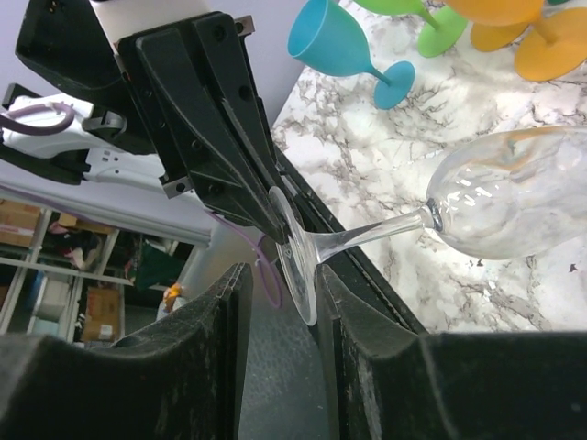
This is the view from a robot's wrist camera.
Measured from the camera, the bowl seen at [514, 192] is 0.164 m away.
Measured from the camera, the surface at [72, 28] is 0.218 m away.
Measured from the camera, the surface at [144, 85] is 0.191 m away.
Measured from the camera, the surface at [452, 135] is 0.428 m away.
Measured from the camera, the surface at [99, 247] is 2.410 m away.
